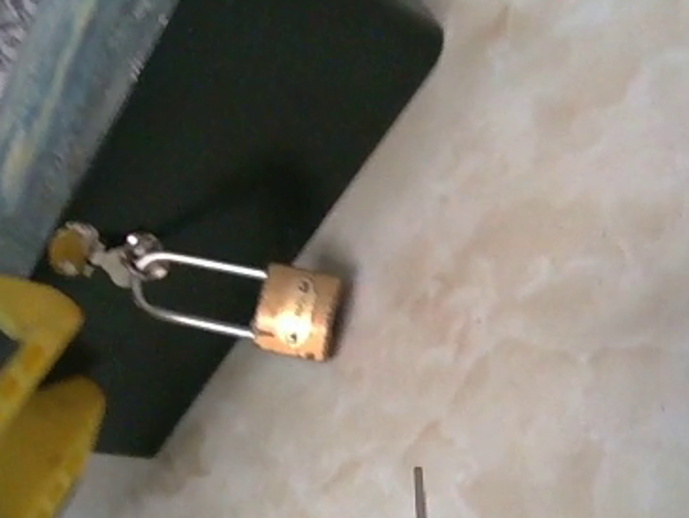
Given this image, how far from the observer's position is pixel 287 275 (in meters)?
0.254

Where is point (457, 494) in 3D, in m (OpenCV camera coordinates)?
(0.031, 0.063, 0.194)

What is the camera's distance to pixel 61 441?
0.926 ft

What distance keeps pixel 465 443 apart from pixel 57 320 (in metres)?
0.129

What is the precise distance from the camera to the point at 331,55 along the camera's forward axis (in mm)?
239

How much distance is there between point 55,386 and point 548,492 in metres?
0.201

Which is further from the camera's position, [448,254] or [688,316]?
[448,254]

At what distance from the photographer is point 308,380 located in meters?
0.266

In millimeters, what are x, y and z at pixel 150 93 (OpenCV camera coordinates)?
(-57, -48, 228)

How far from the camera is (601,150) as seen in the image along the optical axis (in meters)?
0.186

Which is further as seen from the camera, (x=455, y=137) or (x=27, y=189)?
(x=27, y=189)

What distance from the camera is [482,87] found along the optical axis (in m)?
0.231

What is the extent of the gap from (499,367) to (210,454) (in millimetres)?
159

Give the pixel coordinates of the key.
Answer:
(420, 513)

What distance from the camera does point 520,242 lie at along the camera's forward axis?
0.660 feet

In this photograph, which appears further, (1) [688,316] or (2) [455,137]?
(2) [455,137]

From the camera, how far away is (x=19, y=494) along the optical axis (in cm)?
26.7

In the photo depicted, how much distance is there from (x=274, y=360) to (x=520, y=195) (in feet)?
0.411
